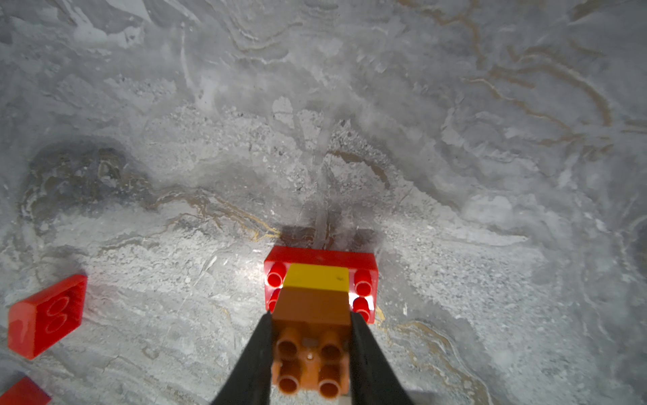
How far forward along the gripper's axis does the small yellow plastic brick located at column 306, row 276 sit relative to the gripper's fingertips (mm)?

19 mm

